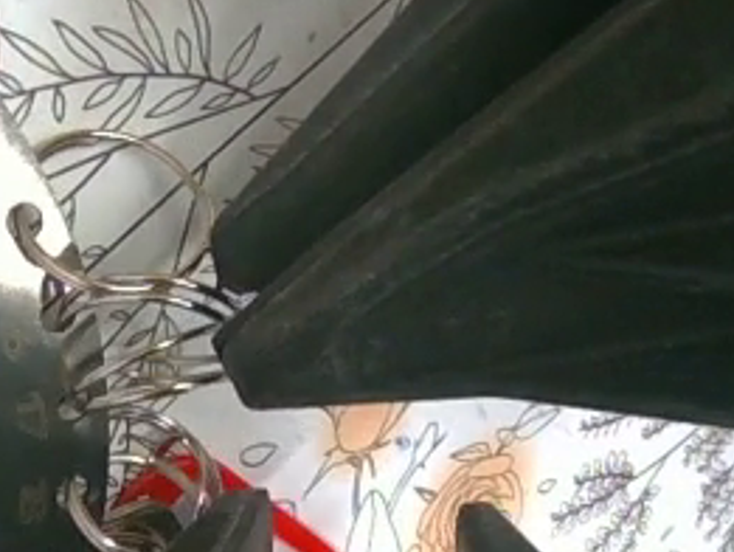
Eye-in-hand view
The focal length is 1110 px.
Say which is more distant from the camera: pixel (12, 1) or pixel (485, 437). -> Pixel (485, 437).
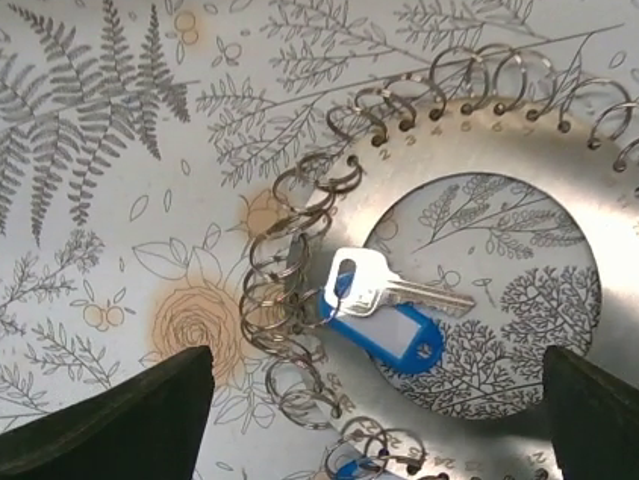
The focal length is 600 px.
Say which is more distant from the camera: pixel (197, 44) or pixel (193, 451). -> Pixel (197, 44).
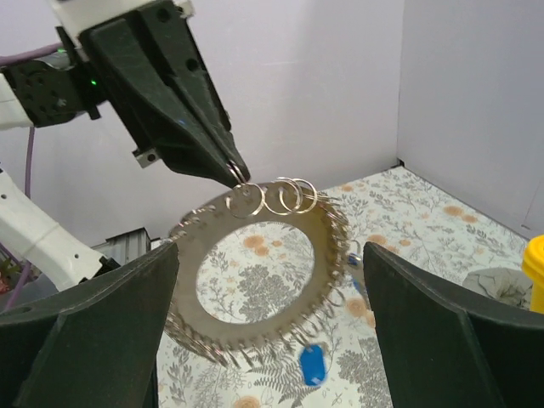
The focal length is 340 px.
Say which is more distant from the camera: pixel (98, 159) or pixel (225, 308). -> Pixel (98, 159).
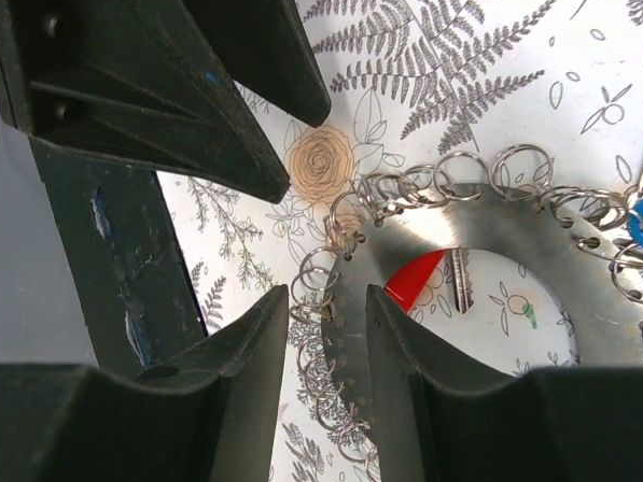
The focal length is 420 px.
Say which is more distant from the camera: pixel (150, 34) or the red-tagged key at pixel (416, 282). -> The red-tagged key at pixel (416, 282).
